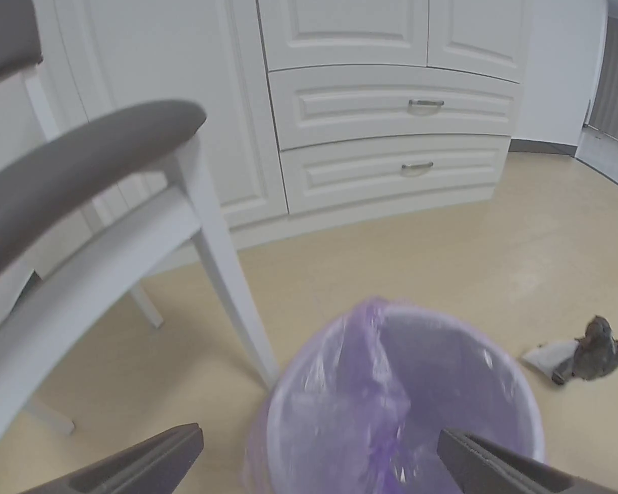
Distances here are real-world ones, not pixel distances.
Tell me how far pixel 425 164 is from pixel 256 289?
60.9 centimetres

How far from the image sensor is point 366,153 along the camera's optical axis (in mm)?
695

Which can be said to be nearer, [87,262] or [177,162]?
[87,262]

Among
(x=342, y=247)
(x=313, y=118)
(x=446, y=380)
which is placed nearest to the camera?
(x=446, y=380)

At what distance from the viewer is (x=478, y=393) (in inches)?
7.40

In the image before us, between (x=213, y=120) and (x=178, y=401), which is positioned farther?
(x=213, y=120)

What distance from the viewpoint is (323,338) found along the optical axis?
221 millimetres

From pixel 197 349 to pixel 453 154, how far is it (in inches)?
35.22

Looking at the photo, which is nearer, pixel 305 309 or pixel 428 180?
pixel 305 309

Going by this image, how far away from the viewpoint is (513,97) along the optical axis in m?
0.664

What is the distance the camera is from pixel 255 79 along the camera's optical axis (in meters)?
0.530

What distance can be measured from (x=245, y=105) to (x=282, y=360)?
1.795 feet

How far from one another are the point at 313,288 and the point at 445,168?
0.577 meters

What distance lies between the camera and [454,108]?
0.659 metres

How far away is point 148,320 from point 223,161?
1.435ft

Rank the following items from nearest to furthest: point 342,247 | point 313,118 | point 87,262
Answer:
point 87,262 → point 313,118 → point 342,247

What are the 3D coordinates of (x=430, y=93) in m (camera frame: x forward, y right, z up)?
(0.623, 0.311, 0.420)

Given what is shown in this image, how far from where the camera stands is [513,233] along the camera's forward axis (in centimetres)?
74.1

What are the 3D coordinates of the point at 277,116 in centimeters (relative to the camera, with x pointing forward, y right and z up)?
(58.6, -7.2, 30.1)

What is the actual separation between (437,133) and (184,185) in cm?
74.6

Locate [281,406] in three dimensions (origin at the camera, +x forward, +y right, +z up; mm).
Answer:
(180, -23, -124)

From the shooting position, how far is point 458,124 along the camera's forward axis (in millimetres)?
690

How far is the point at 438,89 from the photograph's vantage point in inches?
24.48
